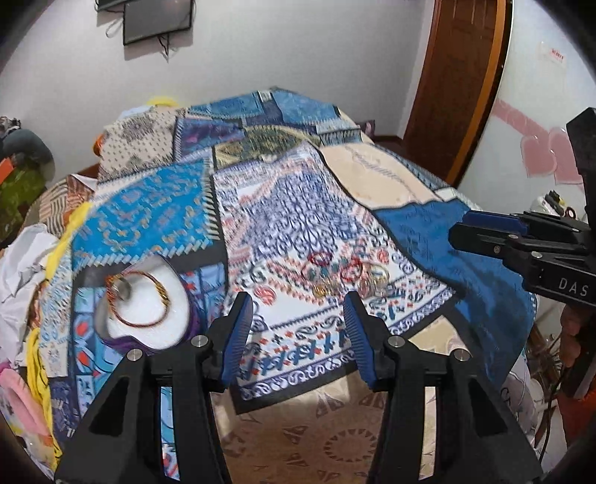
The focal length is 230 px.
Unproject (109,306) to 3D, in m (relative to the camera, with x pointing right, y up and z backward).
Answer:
(-0.168, -0.059, -0.145)

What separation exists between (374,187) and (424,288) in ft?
0.59

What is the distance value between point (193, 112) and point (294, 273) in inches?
26.15

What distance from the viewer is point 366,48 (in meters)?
1.23

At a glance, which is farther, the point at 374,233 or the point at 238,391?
the point at 374,233

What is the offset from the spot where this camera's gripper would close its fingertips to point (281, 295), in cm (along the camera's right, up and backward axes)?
(-1.3, -0.6, -3.5)

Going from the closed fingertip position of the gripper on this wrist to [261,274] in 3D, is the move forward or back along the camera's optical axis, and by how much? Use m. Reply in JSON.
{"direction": "forward", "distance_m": 0.042}

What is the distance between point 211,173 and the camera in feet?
1.08

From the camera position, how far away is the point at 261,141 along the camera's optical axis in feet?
1.48

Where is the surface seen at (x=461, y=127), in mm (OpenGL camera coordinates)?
(1253, 872, -1275)

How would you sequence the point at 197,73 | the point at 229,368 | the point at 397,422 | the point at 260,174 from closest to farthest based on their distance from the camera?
the point at 397,422
the point at 229,368
the point at 260,174
the point at 197,73

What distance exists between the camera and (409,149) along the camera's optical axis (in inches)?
76.29

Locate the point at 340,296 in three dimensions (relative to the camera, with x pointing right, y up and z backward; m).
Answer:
(0.031, -0.042, -0.165)

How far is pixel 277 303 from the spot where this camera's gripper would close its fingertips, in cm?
3.6

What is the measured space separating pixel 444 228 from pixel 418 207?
0.148 ft

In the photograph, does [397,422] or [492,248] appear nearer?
[397,422]

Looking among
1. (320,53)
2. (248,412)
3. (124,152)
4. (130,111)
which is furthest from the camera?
(320,53)

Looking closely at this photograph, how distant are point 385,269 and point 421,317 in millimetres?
57

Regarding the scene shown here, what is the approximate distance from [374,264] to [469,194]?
1.24 meters

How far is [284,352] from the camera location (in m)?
0.13

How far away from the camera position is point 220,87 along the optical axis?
1130mm

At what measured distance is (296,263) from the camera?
0.18 metres

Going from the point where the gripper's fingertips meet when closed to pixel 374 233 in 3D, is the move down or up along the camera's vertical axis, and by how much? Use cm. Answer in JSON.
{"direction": "up", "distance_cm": 4.1}

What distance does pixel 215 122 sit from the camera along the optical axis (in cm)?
57.5

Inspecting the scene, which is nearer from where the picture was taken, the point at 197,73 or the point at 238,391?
the point at 238,391

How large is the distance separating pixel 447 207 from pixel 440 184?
9.4 cm

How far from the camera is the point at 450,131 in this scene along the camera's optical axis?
1400 millimetres
